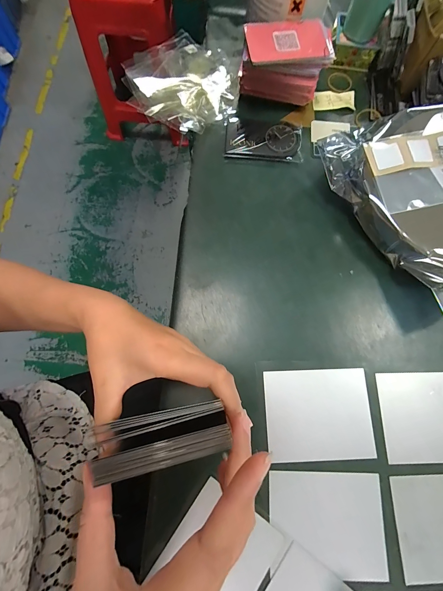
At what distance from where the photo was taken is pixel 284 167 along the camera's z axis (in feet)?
1.016

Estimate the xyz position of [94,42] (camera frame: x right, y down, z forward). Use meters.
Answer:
(-0.436, -0.863, 0.895)

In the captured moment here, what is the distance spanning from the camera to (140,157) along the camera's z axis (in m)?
1.188

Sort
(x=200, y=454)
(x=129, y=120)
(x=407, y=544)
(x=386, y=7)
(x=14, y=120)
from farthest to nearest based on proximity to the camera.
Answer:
(x=14, y=120), (x=129, y=120), (x=386, y=7), (x=407, y=544), (x=200, y=454)

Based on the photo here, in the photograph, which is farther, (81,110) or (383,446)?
(81,110)

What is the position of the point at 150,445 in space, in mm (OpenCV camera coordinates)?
(-41, 86, 150)

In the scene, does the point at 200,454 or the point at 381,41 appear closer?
the point at 200,454

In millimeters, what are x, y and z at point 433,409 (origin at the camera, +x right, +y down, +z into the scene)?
(205, 110, 253)

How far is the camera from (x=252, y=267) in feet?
0.954

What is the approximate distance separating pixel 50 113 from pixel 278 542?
1.770 meters

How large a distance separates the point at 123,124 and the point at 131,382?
137.5cm

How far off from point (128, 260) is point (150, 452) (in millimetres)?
1014

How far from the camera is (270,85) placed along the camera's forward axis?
307mm

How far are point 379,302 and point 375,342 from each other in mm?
43

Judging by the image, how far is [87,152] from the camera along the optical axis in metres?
1.208

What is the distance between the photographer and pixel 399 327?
27.2 cm

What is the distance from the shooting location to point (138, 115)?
110.1cm

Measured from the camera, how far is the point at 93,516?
0.484 feet

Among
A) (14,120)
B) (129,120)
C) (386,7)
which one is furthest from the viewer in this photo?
(14,120)

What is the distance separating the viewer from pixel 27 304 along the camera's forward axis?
0.239 metres

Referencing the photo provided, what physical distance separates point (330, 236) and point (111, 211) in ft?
3.515

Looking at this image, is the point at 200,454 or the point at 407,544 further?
the point at 407,544

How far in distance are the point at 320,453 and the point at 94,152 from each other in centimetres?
142.9
